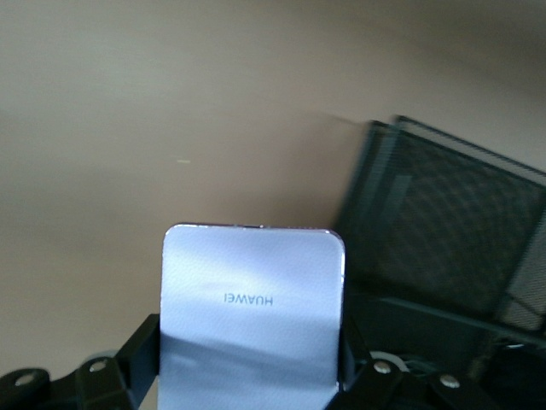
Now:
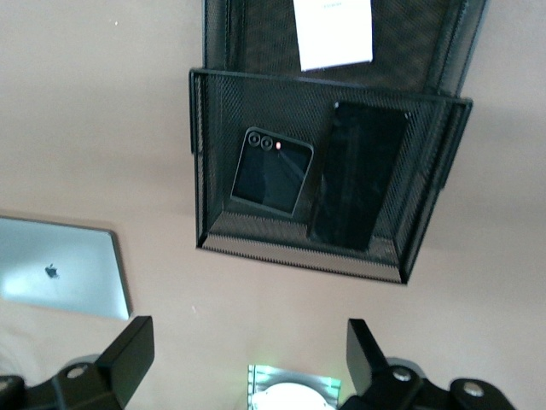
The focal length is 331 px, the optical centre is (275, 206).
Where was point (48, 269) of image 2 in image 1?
out of view
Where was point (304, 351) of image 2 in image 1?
out of view
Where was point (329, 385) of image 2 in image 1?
out of view
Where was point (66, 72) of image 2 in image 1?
[81, 196]
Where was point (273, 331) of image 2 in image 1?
out of view
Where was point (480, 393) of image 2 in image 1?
on the gripper
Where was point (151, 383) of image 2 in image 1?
out of view
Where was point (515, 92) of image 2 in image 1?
out of view
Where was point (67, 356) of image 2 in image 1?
out of view
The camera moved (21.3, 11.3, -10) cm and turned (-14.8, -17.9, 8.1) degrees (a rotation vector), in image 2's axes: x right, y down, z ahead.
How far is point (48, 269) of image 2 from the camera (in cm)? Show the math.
In image 1: out of view, so can't triangulate
Depth by eye ≈ 66.8 cm
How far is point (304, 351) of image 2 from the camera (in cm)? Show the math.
In image 1: out of view, so can't triangulate
Depth by eye ≈ 65.6 cm
